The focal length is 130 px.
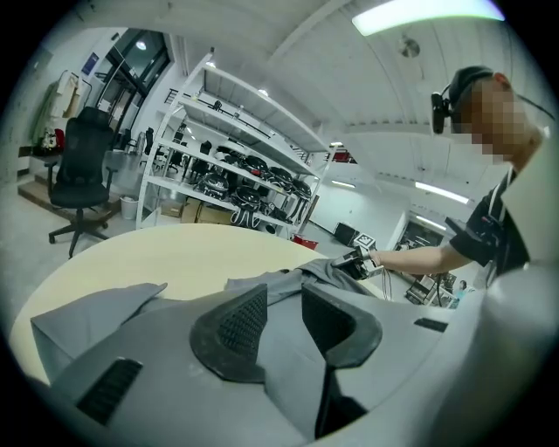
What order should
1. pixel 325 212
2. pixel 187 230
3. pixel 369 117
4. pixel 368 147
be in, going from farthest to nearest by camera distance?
pixel 325 212
pixel 368 147
pixel 369 117
pixel 187 230

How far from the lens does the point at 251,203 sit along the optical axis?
1426 millimetres

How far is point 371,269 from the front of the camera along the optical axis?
1.276 feet

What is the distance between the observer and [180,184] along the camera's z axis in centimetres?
116.6

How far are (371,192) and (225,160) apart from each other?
5.302 metres

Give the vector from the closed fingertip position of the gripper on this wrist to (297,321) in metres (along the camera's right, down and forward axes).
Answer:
(0.019, 0.130, 0.104)

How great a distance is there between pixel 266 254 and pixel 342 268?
29.0 centimetres

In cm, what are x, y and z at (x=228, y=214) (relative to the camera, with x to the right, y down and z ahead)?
(-68.4, -11.9, 157.8)

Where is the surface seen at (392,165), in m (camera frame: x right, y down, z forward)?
(2.736, -1.467, 2.593)

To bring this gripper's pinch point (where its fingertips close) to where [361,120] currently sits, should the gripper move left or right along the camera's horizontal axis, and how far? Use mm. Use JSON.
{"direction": "right", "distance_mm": 1434}

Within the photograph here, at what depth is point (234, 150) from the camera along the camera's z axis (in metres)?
1.248

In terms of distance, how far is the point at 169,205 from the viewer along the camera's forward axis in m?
1.325

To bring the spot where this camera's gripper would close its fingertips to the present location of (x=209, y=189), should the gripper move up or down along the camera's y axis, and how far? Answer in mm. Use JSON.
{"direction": "up", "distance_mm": 403}

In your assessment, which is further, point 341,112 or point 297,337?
point 341,112

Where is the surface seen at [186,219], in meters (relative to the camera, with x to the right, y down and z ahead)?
(-1.111, -0.050, 1.322)

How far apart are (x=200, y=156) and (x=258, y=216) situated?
889mm

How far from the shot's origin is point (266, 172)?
150.1cm

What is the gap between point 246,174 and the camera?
1.308 meters

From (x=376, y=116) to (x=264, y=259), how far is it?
2770 millimetres

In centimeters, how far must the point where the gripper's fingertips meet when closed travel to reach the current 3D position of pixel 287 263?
36.8

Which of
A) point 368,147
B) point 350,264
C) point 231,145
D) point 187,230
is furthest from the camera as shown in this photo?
point 368,147

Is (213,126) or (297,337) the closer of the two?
(297,337)

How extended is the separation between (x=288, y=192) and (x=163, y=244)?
1.442 meters

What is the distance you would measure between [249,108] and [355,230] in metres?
4.672

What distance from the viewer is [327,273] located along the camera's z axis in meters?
0.436

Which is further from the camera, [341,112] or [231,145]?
[341,112]

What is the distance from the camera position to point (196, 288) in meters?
0.205
